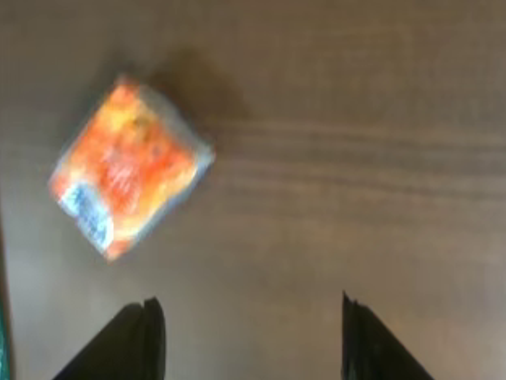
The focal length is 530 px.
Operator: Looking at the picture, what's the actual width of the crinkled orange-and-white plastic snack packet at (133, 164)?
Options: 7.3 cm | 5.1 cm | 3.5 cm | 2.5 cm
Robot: 7.3 cm
